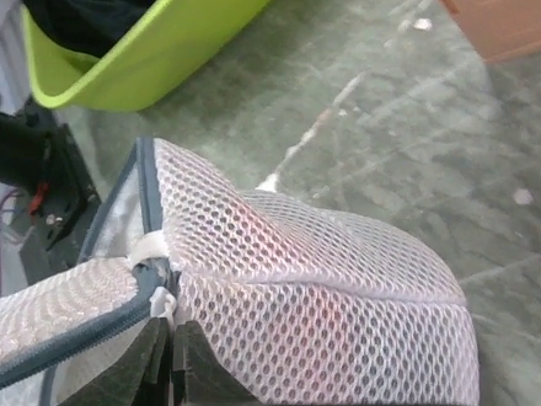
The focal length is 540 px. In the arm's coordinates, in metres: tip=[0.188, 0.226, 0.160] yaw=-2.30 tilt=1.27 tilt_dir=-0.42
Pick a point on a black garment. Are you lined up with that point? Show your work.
Black garment: at (87, 4)
Spot straight below the gripper: (410, 364)
Offset right in the image ≈ -0.183 m
Offset up in the image ≈ 0.271 m
Image right, in the arm's axes = (cos(yaw), sin(yaw)) = (cos(-2.30), sin(-2.30)) = (-0.666, -0.746)
Image up, in the arm's axes = (-sin(yaw), cos(yaw)) = (0.746, -0.666)
Move = offset right × image right + offset up × image up = -0.183 × (-0.666, -0.746) + 0.271 × (0.746, -0.666) = (0.324, -0.044) m
Target = tip + move = (0.188, 0.226) + (0.324, -0.044) = (0.512, 0.182) m
Length of the move = √(0.324² + (-0.044)²) = 0.327 m
Lined up (within 0.02 m)? 0.327 ≥ 0.02, so no
